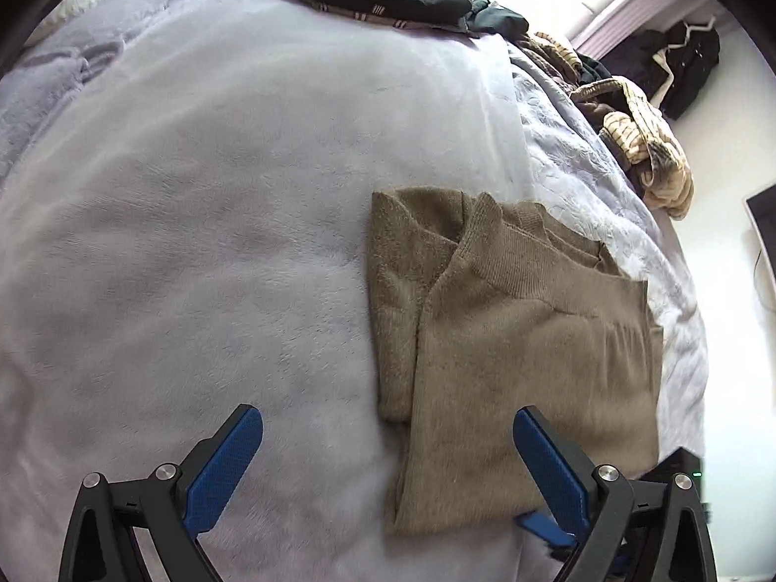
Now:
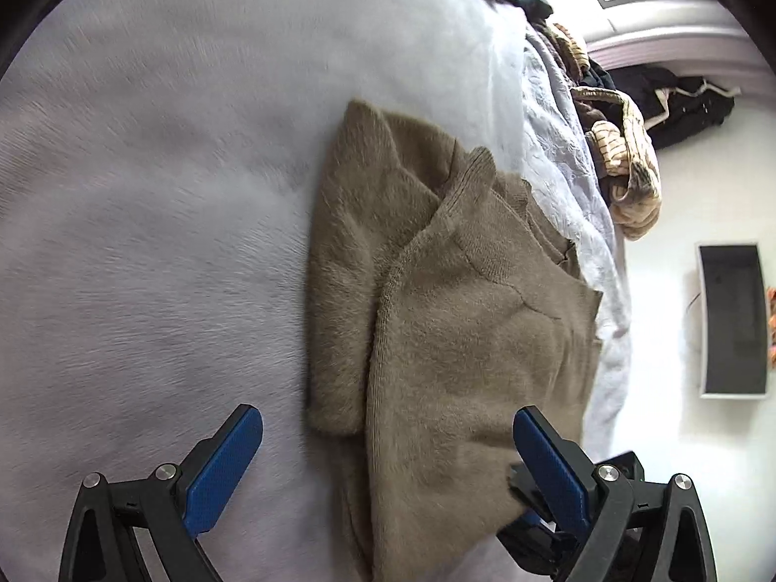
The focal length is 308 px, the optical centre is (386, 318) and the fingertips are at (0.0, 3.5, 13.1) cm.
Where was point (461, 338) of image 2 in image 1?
[494, 346]
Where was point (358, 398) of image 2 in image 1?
[413, 394]
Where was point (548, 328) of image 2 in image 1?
[583, 327]
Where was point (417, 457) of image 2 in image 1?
[458, 440]
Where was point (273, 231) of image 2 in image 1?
[342, 290]
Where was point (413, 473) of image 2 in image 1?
[449, 452]
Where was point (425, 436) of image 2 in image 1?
[467, 423]
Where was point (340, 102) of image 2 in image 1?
[366, 194]
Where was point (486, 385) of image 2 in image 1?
[527, 381]
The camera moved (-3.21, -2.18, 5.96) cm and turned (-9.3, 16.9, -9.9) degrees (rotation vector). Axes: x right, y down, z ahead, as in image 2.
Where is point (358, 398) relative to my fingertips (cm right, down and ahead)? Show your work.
Match in image 1: (413, 394)
Lens distortion: small
Corrected for the turn = (413, 394) rotated by (9.3, -16.9, 9.9) degrees = (313, 339)
Parallax in y = 339 - 398 = -59 px
Pixels from centre = 339 - 318 = 21 px
Depth = (focal length · move down - pixels from centre · move ahead) / parallax = (308 · (-2.18) - 21 · 5.96) / (-59) = (-671.44 - 125.16) / (-59) = -796.6 / (-59) = 13.5 cm
Right of the camera = (x - centre x) · depth / focal length = (358 - 386) · 13.5 / 308 = -1.2 cm
Down from the camera = (y - centre y) · depth / focal length = (398 - 318) · 13.5 / 308 = 3.5 cm
Offset = (right, down, depth) - fingertips = (-1.2, 3.5, 13.5) - (0.0, 3.5, 13.1) = (-1.2, 0.0, 0.4) cm
Would the fingertips close on that exact spot? yes
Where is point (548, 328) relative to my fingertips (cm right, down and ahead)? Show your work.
Match in image 1: (583, 327)
Lens distortion: too large to triangulate
Estimated depth ≈ 26.3 cm
Right of the camera ≈ 15.3 cm
Down from the camera ≈ 0.9 cm
Offset = (right, down, depth) - fingertips = (15.3, 0.9, 26.3) - (0.0, 3.5, 13.1) = (15.3, -2.6, 13.2) cm
Would the fingertips close on that exact spot? no
